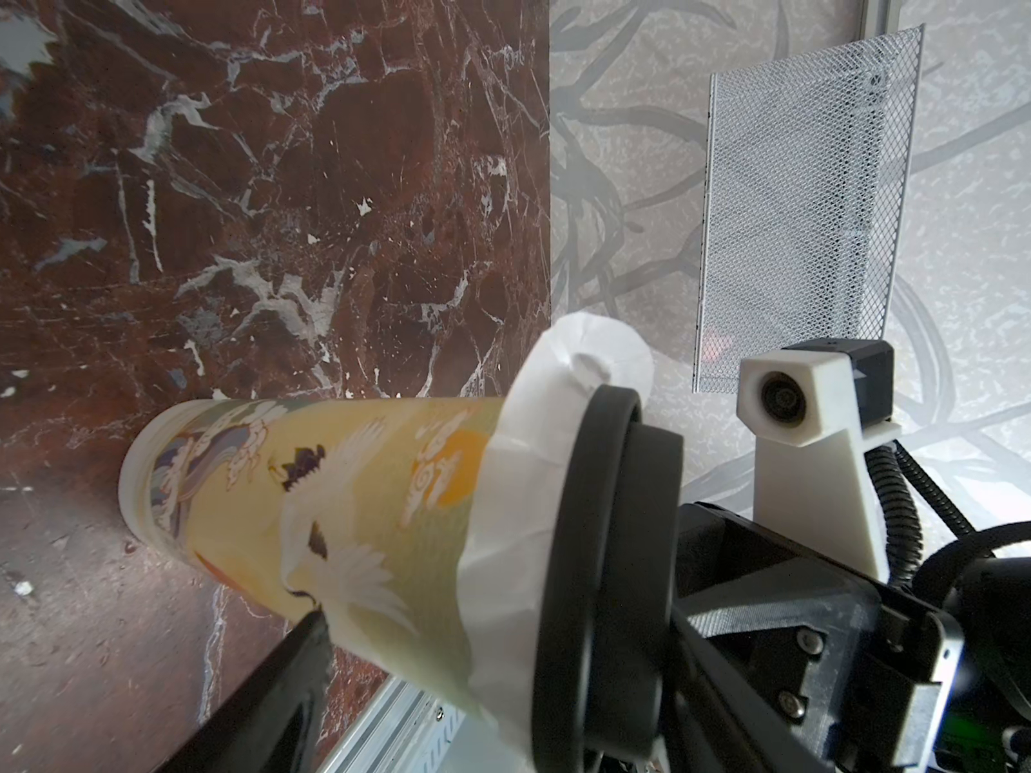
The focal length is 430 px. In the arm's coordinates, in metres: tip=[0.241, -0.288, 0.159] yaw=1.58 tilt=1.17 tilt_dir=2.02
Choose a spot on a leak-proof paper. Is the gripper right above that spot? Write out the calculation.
Leak-proof paper: pixel (508, 535)
Where the gripper would land: (197, 548)
Gap right in the picture ≈ -0.010 m, ignoring height (the point only appears right of the landing spot because of the viewpoint)
Gap up in the picture ≈ 0.025 m
Picture right, in the arm's axes = (cos(yaw), sin(yaw)) = (cos(1.58), sin(1.58)) = (-0.009, 1.000)
Picture up, in the arm's axes = (-sin(yaw), cos(yaw)) = (-1.000, -0.009)
Move = gap right × picture right + gap up × picture up = -0.010 × (-0.009, 1.000) + 0.025 × (-1.000, -0.009) = (-0.025, -0.010) m
Goal = tip + move = (0.241, -0.288) + (-0.025, -0.010) = (0.216, -0.298) m
Length of the move = √((-0.025)² + (-0.010)²) = 0.027 m
Lined up (within 0.02 m)? 0.027 ≥ 0.02, so no
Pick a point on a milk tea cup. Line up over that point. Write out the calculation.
Milk tea cup: pixel (373, 509)
Where the gripper would land: (197, 548)
Gap right in the picture ≈ -0.006 m, ignoring height (the point only appears right of the landing spot because of the viewpoint)
Gap up in the picture ≈ 0.024 m
Picture right, in the arm's axes = (cos(yaw), sin(yaw)) = (cos(1.58), sin(1.58)) = (-0.009, 1.000)
Picture up, in the arm's axes = (-sin(yaw), cos(yaw)) = (-1.000, -0.009)
Move = gap right × picture right + gap up × picture up = -0.006 × (-0.009, 1.000) + 0.024 × (-1.000, -0.009) = (-0.024, -0.006) m
Goal = tip + move = (0.241, -0.288) + (-0.024, -0.006) = (0.217, -0.294) m
Length of the move = √((-0.024)² + (-0.006)²) = 0.025 m
Lined up before moving (within 0.02 m)? 0.025 ≥ 0.02, so no
